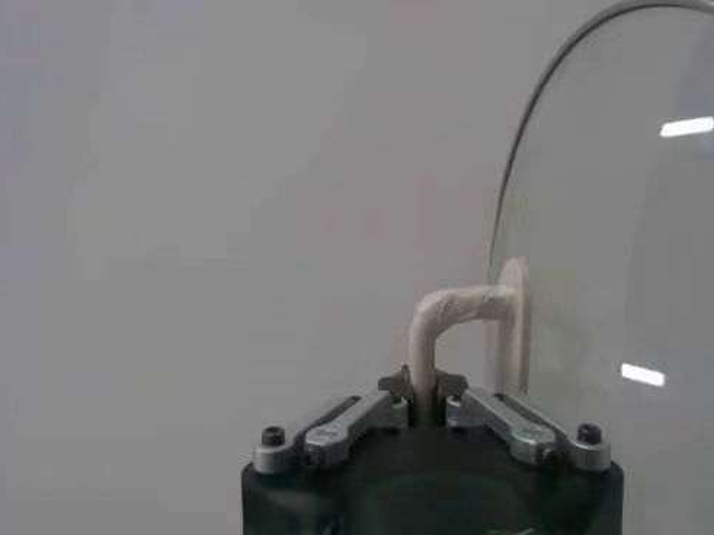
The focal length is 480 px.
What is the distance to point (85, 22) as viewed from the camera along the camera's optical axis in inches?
27.76

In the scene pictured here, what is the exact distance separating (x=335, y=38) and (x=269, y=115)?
0.122 meters

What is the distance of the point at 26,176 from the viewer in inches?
31.02

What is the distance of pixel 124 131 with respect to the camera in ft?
2.213

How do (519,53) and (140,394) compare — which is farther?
(140,394)

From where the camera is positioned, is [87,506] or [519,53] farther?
[87,506]

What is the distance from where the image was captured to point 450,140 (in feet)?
1.733

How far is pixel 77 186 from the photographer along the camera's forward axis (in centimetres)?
69.0

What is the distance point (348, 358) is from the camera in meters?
0.544

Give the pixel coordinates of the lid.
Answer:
(681, 262)

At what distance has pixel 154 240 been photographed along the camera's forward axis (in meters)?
0.648

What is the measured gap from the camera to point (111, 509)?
0.645 m

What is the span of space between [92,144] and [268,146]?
10.77 inches

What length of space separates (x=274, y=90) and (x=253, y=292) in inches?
9.88

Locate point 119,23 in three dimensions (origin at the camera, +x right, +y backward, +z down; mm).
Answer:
(-329, -688, -339)

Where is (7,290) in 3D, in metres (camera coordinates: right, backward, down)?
(-0.540, -0.778, 0.035)

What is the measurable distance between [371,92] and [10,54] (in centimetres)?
66.3
